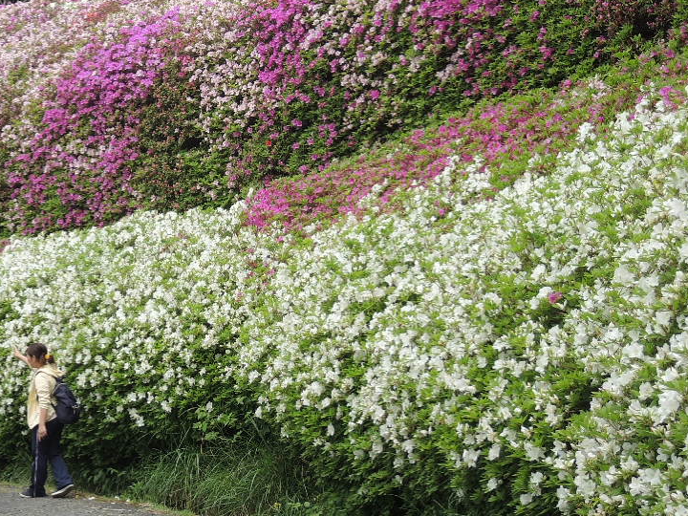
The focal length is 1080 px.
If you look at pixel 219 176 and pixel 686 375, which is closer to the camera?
pixel 686 375

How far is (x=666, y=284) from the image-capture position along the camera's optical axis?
428 cm

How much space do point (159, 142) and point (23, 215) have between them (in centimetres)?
258

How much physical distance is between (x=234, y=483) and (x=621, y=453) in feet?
15.3

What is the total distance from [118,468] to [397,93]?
4.40 metres

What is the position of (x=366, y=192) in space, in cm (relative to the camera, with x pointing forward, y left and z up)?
(904, -18, 55)

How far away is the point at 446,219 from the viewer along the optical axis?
24.2ft

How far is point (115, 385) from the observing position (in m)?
9.21

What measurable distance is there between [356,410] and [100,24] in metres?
11.3

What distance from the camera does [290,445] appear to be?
7679 mm

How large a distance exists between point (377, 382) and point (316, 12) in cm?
644

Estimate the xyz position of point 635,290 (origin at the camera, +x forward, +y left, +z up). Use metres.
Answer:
(4.42, -1.12, -0.12)

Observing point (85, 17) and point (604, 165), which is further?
point (85, 17)

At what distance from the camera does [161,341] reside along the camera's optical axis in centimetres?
894

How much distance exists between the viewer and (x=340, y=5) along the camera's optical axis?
11.2 meters

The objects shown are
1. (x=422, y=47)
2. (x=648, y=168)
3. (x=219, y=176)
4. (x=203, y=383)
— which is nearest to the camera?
(x=648, y=168)

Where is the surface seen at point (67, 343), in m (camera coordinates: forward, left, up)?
(9.79, 2.54, -0.79)

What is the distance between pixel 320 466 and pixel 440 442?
1728 millimetres

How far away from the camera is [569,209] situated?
18.8 feet

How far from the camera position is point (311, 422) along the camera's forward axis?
6711 mm

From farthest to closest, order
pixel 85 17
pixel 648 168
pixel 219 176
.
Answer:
pixel 85 17
pixel 219 176
pixel 648 168

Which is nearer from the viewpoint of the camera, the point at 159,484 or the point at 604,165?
the point at 604,165

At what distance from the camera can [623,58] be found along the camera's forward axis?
28.1ft
